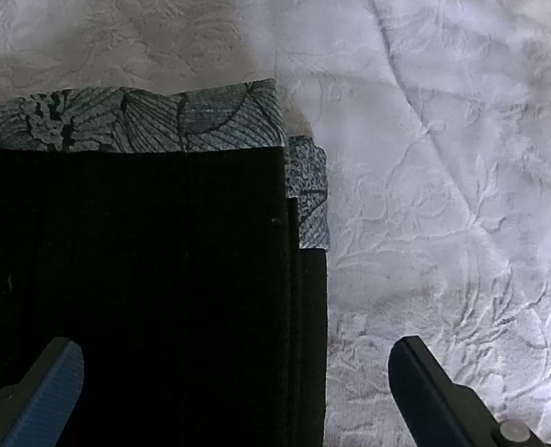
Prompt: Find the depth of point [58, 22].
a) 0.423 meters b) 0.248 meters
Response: b) 0.248 meters

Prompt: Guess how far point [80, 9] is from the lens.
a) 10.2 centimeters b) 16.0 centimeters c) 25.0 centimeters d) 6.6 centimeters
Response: c) 25.0 centimeters

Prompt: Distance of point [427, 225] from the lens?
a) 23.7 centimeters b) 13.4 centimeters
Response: a) 23.7 centimeters

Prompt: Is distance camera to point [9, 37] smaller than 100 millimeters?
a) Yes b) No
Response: b) No

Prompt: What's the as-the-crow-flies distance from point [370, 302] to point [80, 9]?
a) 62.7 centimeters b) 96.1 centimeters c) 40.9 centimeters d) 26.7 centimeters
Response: d) 26.7 centimeters

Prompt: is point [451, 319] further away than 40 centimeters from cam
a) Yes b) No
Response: b) No

